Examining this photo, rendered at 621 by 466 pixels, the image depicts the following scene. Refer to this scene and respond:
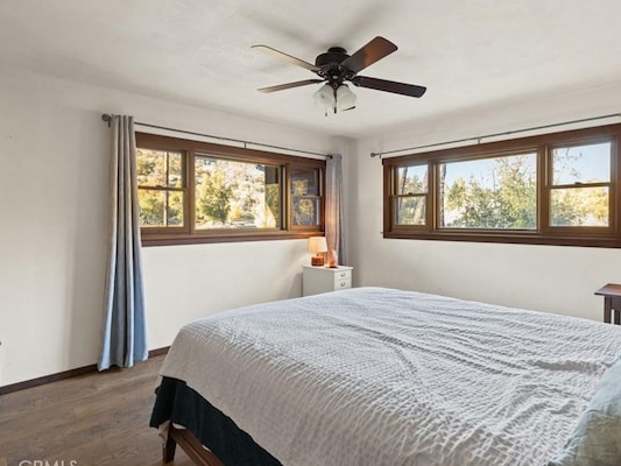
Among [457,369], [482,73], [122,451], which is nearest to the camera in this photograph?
[457,369]

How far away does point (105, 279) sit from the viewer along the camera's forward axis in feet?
10.8

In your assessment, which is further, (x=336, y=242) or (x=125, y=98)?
(x=336, y=242)

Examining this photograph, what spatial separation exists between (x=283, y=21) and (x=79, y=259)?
2563 mm

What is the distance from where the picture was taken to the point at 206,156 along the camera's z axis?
4.04 metres

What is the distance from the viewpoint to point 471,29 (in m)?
2.12

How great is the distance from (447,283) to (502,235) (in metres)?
0.80

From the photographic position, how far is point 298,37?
7.41 ft

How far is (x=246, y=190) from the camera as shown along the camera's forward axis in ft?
14.5

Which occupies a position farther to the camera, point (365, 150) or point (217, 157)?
point (365, 150)

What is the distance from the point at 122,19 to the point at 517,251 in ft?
12.1

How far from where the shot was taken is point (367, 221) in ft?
16.4

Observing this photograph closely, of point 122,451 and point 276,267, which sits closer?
point 122,451

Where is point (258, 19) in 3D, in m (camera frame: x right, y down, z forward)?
(-0.29, -1.19, 2.07)

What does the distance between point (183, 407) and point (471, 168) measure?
11.9 ft

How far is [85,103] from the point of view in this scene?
3249mm

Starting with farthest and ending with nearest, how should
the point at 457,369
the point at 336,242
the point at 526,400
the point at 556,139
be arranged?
the point at 336,242 > the point at 556,139 > the point at 457,369 > the point at 526,400

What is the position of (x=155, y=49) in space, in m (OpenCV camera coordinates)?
(-1.01, -1.21, 2.50)

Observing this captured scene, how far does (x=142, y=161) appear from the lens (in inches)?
143

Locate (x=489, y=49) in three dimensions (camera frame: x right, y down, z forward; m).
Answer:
(1.19, -1.21, 2.36)

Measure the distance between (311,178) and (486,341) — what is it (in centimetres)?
364

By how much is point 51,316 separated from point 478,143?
425 cm

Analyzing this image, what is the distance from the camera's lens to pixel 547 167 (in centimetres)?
339
